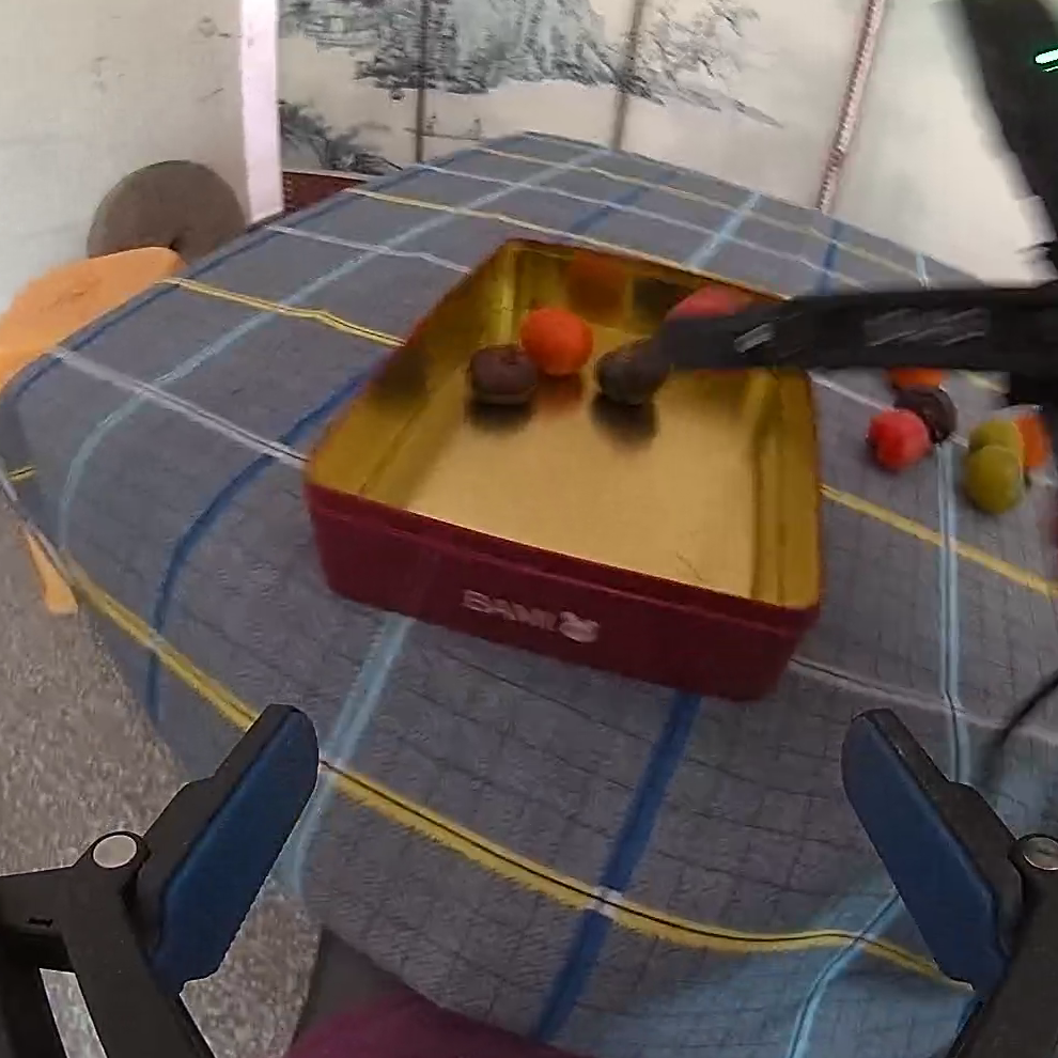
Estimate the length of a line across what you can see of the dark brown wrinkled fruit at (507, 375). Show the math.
Real size ≈ 3.4 cm
Edges: (468, 375), (538, 375)
Size in pixels = 538 - 468 = 70 px
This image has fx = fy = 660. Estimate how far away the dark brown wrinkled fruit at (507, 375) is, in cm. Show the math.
Distance = focal length · real size / size in pixels = 660 · 3.4 / 70 = 32.1 cm
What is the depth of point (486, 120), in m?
1.275
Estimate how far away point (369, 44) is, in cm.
121.9
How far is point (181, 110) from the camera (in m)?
1.219
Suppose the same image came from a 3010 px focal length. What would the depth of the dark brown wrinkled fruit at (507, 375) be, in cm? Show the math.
Distance = focal length · real size / size in pixels = 3010 · 3.4 / 70 = 146.2 cm
